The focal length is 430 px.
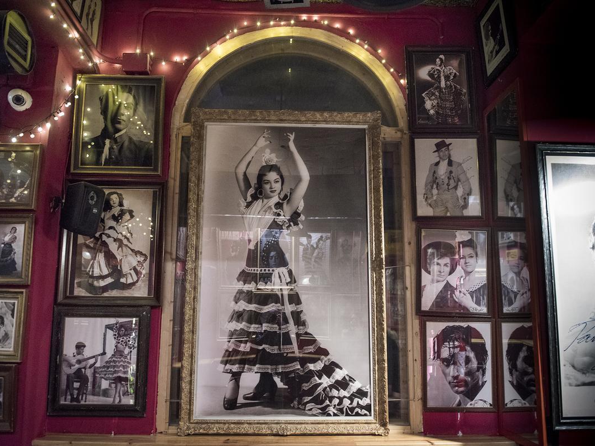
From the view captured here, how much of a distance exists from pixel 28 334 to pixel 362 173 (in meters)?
2.55

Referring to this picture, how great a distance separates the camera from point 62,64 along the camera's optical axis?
316 centimetres

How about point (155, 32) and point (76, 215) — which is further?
point (155, 32)

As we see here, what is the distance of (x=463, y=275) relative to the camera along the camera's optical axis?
3.14 meters

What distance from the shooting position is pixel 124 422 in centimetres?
302

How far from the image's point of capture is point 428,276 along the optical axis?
316 centimetres

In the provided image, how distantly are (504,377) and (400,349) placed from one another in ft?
2.44

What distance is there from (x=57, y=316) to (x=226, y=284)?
1.21 m

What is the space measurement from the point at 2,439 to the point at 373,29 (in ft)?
12.9

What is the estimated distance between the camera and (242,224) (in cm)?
321

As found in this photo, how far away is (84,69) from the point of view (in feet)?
10.9

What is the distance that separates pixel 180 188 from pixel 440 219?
199 cm

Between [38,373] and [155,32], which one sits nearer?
[38,373]

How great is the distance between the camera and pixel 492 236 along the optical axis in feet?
10.4

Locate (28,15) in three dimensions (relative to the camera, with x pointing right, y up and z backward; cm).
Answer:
(-175, 136, -283)

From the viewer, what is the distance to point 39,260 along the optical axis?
2.97 metres

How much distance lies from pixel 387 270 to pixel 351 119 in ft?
3.94

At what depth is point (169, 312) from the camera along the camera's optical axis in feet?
10.3

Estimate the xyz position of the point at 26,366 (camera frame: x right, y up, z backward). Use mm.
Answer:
(-1748, -927, -2797)

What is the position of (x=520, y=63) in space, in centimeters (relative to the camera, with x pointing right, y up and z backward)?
(146, 105, -278)
